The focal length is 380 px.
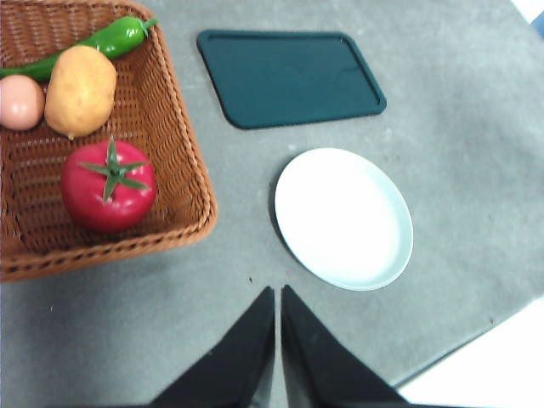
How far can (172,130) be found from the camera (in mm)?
390

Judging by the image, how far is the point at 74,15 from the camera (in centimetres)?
41.1

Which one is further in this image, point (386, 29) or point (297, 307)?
point (386, 29)

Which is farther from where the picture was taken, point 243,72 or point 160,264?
point 243,72

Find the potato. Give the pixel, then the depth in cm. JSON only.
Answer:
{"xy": [81, 89], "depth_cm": 35.0}

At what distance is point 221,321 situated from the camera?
376mm

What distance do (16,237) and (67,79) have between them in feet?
0.48

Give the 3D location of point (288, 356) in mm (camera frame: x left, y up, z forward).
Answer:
(-3, -42, 106)

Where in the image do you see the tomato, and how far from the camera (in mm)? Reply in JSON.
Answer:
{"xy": [107, 184], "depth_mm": 313}

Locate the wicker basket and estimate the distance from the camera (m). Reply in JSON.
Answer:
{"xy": [183, 162], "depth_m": 0.380}

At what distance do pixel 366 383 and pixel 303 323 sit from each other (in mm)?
26

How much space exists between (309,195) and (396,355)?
206 mm

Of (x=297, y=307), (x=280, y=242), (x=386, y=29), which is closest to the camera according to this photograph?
(x=297, y=307)

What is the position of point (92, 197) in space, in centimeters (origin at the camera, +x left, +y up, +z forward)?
(14.9, 0.6, 31.1)

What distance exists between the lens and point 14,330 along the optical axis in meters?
0.32

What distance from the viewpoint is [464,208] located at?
572mm

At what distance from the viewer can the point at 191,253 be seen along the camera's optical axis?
1.295 ft

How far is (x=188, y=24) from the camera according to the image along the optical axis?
1.749 ft

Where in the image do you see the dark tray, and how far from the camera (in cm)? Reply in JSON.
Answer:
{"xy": [289, 76], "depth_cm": 55.7}

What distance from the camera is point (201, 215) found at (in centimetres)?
35.0

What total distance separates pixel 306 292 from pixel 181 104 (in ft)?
0.78
